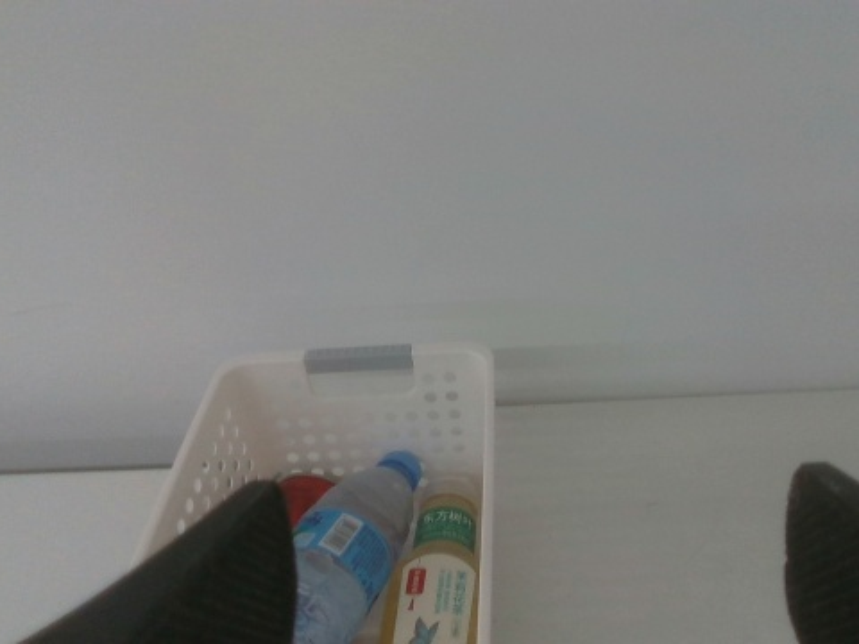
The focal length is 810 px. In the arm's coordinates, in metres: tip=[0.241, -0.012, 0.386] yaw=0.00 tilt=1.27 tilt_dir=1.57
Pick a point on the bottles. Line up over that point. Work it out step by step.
Bottles: pixel (351, 548)
Where the gripper would land: below the image
Error right in the image ≈ -0.101 m
Error up in the image ≈ 0.206 m
Image right, in the arm's axes = (cos(yaw), sin(yaw)) = (cos(0.00), sin(0.00)) = (1.000, 0.000)
Image up, in the arm's axes = (-sin(yaw), cos(yaw)) = (0.000, 1.000)
Move = error right * image right + error up * image up = -0.101 * (1.000, 0.000) + 0.206 * (0.000, 1.000) = (-0.101, 0.206) m
Goal = tip + move = (0.241, -0.012) + (-0.101, 0.206) = (0.140, 0.194) m
Length of the move = sqrt((-0.101)^2 + 0.206^2) = 0.229 m
Lined up before moving (within 0.02 m)? 0.229 >= 0.02, so no
